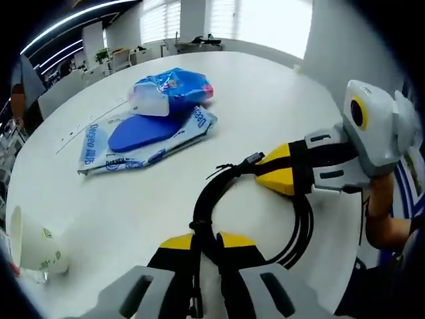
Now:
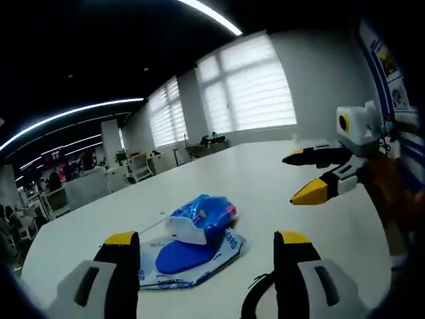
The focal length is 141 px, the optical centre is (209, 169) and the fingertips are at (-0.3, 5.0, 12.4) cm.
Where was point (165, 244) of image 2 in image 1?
[124, 119]
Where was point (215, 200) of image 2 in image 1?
[191, 74]
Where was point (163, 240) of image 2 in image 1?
[123, 115]
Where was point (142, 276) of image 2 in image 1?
[92, 158]
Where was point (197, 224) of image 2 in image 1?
[163, 91]
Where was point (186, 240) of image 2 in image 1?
[147, 113]
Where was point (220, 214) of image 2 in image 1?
[192, 90]
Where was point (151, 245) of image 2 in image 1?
[109, 122]
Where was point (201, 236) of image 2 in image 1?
[164, 104]
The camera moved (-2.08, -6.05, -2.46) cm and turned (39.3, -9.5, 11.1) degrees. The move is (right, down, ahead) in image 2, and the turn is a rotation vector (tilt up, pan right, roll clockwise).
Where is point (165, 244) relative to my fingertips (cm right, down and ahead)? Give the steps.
In image 1: (124, 119)
Lens distortion: too large to triangulate
Estimated depth ≈ 24.8 cm
Right of the camera ≈ -9.0 cm
Down from the camera ≈ 15.4 cm
From the fingertips = (right, down, depth) - fingertips = (-9.0, 15.4, 24.8) - (-0.3, 5.0, 12.4) = (-8.7, 10.4, 12.4) cm
Is that point where the fingertips would close? no
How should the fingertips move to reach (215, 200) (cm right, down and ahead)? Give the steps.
In image 1: (191, 74)
Lens distortion: too large to triangulate
Estimated depth ≈ 31.1 cm
Right of the camera ≈ 1.3 cm
Down from the camera ≈ 7.0 cm
From the fingertips = (right, down, depth) - fingertips = (1.3, 7.0, 31.1) - (-0.3, 5.0, 12.4) = (1.6, 2.0, 18.7) cm
Is that point where the fingertips would close? no
